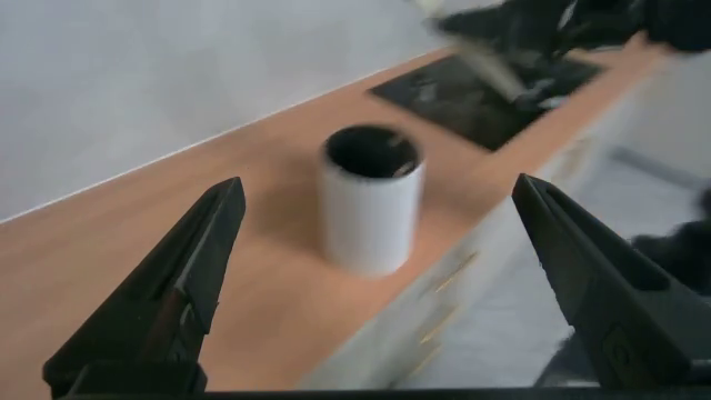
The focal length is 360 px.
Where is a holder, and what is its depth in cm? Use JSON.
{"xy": [372, 211], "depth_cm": 49.2}
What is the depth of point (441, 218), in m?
0.691
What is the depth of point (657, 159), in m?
1.848
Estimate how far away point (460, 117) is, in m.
0.991
